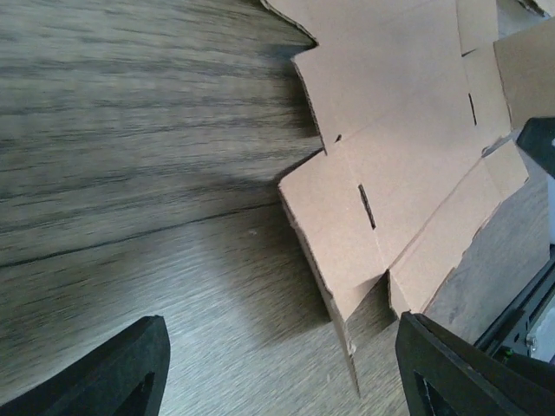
Find the distance between the paper box at (391,173) and the camera.
That's 224 mm.
Work out which of the spot at (364,82) and the spot at (542,209) is closer to the camera.
The spot at (364,82), it seems.
The spot at (153,223) is how far from the camera?
About 125 mm.
Find the depth of the spot at (299,305).
Approximately 173 mm.
How far is the spot at (388,320) from me, looking through this camera?
Close to 225 mm.
